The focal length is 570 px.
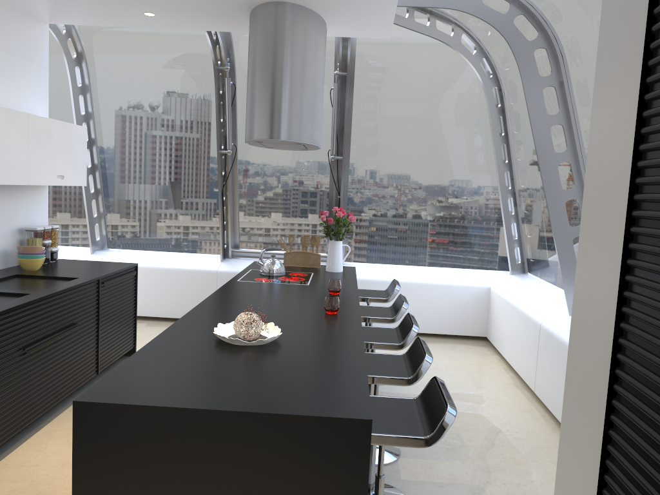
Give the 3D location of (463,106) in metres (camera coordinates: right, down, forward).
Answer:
(1.44, -1.52, 6.15)

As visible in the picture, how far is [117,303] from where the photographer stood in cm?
473

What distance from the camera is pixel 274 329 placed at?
114 inches

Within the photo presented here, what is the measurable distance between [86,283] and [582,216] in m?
3.67

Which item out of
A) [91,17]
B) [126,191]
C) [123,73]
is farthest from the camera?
[126,191]

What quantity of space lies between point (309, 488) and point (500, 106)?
16.8 ft

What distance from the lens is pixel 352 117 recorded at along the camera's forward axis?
6.25 meters

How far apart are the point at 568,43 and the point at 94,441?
13.0ft

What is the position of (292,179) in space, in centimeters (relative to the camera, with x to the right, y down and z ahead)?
(-43, -78, 655)

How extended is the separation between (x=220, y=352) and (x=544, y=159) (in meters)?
3.09

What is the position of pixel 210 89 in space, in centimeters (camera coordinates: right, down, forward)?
(-130, -171, 621)

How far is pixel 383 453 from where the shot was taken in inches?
88.6

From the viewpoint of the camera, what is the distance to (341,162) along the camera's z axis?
642 cm

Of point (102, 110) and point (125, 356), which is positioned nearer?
point (125, 356)

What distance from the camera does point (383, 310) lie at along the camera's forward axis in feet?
13.7

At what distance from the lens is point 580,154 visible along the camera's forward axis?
4367mm

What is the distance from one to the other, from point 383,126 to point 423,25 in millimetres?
1374

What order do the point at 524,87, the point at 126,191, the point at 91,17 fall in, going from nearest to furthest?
1. the point at 524,87
2. the point at 91,17
3. the point at 126,191

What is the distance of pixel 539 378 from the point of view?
14.8ft

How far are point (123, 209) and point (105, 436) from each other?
5255mm

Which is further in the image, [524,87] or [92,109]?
[92,109]

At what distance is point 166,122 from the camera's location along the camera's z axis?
6371 mm

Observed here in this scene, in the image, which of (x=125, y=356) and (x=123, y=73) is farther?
(x=123, y=73)
